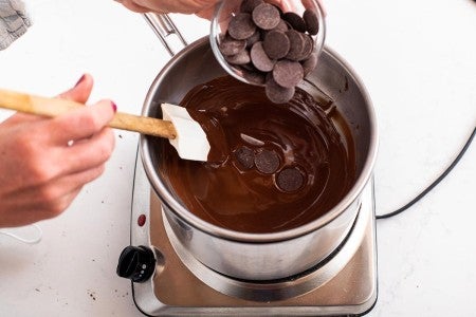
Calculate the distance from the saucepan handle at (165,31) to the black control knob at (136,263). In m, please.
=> 0.215 metres
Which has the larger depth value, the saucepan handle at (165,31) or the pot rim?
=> The saucepan handle
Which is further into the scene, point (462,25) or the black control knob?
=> Point (462,25)
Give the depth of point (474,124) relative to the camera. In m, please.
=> 0.813 metres
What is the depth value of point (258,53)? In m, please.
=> 0.663 metres
